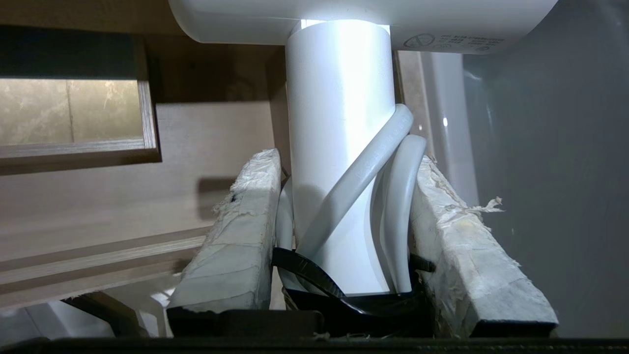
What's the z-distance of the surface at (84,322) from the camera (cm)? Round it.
59 cm
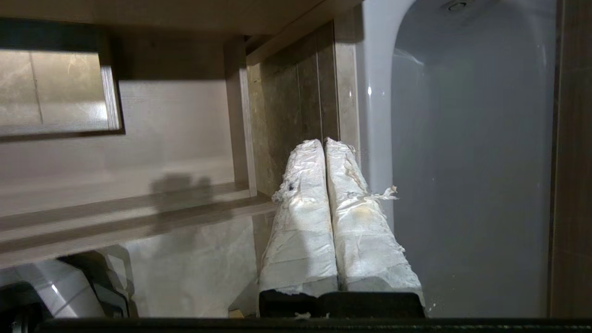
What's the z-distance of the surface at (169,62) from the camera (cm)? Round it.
70 cm
